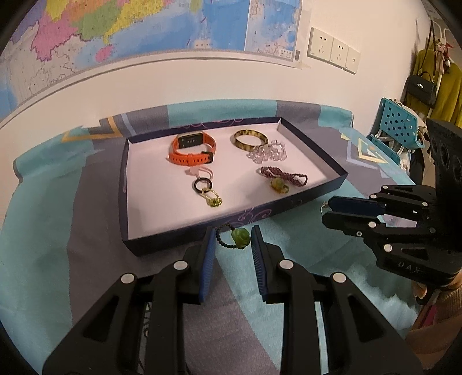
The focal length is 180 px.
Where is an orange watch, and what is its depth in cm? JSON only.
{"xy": [190, 140], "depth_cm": 27.0}
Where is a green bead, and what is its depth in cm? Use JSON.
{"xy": [241, 236], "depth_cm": 12.3}
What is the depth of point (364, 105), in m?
0.536
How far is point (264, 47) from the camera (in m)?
0.296
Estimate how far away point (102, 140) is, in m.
0.280
